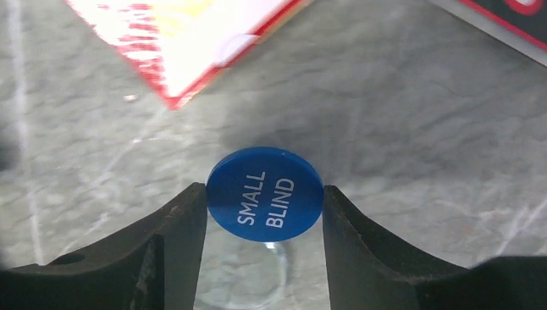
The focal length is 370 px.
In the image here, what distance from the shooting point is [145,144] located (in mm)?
165

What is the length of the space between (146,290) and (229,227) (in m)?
0.080

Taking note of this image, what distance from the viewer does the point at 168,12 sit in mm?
117

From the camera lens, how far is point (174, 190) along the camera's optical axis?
0.576 feet

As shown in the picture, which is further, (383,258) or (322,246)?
(322,246)

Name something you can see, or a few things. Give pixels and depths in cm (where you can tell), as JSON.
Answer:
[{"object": "blue button", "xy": [265, 193], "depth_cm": 14.6}, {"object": "clear disc", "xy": [241, 282]}, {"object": "pink card pack", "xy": [167, 2], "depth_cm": 11.6}]

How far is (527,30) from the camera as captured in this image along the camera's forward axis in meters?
0.121

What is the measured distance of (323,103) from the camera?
0.485ft

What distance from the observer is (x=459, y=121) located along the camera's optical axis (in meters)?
0.145

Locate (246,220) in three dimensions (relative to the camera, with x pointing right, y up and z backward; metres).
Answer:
(-0.011, -0.027, -0.154)

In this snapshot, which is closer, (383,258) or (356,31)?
(383,258)

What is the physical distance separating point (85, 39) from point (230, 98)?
0.062m

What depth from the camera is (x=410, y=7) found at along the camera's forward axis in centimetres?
12.8

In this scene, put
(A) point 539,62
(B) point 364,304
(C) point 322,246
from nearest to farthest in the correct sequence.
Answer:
(B) point 364,304 < (A) point 539,62 < (C) point 322,246

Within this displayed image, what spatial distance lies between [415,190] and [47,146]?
0.555ft

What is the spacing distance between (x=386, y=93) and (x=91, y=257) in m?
0.116

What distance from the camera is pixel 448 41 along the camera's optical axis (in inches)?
5.20

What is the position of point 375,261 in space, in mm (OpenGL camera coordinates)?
(20, -21, -72)
